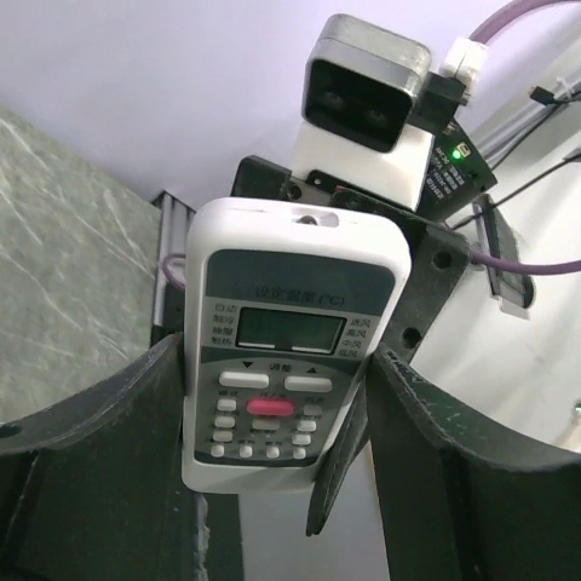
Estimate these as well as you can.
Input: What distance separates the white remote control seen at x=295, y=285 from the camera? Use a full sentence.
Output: The camera sees the white remote control seen at x=295, y=285 at a depth of 11.5cm.
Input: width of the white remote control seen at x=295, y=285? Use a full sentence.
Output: The white remote control seen at x=295, y=285 is approximately 5.2cm in width.
